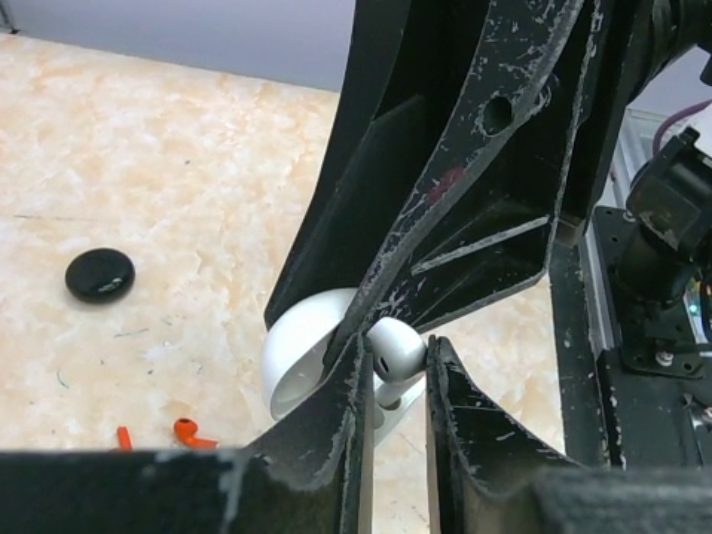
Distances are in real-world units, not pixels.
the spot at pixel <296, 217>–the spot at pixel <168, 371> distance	18.6 cm
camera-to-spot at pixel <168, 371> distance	42.7 cm
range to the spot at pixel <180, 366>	43.0 cm
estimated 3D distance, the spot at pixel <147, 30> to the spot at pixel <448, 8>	69.6 cm
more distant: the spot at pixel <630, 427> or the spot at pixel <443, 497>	the spot at pixel <630, 427>
